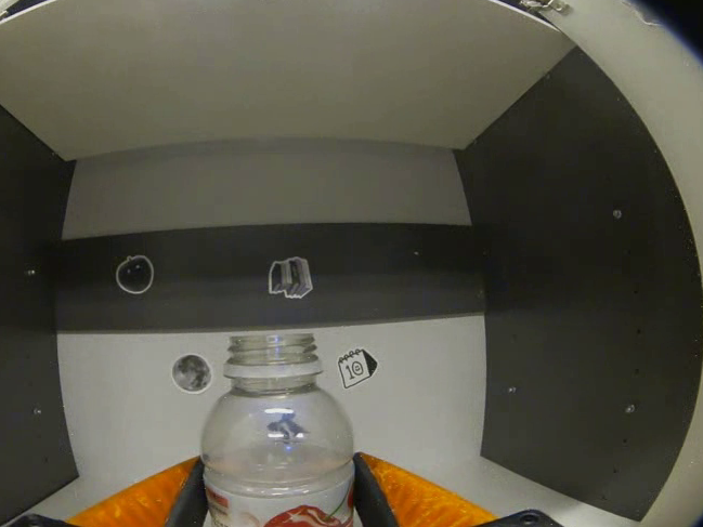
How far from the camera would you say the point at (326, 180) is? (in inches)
14 in.

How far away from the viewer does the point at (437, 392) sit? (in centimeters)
Around 34 cm.

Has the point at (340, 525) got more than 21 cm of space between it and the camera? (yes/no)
no

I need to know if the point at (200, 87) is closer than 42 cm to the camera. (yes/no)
yes

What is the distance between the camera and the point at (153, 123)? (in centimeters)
28 cm from the camera.

